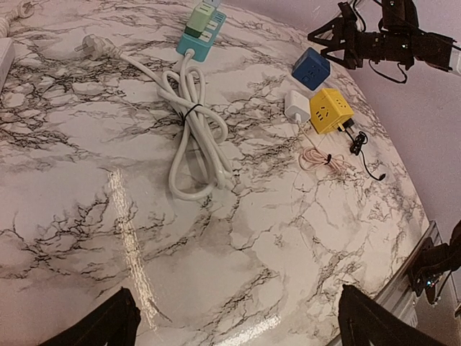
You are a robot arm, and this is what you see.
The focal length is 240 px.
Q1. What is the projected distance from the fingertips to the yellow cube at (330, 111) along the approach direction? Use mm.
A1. 324 millimeters.

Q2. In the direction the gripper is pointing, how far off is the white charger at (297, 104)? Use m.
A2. 0.330 meters.

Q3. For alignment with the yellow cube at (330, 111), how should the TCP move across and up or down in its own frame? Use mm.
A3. Right by 156 millimeters, up by 32 millimeters.

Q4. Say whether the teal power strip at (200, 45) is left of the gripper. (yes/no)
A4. Yes.

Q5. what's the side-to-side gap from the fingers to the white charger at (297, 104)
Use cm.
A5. Right by 9.9 centimeters.

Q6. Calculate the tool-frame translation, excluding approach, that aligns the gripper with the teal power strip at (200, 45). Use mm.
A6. Left by 53 millimeters, up by 132 millimeters.

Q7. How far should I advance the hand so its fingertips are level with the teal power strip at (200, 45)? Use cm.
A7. 31.2 centimeters.

